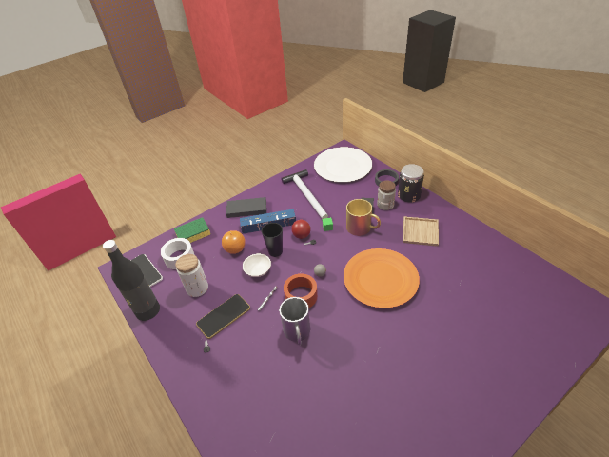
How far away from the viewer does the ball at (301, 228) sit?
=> 1.42m
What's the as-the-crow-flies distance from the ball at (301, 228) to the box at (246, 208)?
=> 0.26m
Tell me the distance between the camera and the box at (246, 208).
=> 1.56m
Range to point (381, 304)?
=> 1.23m
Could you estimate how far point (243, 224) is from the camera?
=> 1.48m
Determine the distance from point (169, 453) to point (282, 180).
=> 1.18m
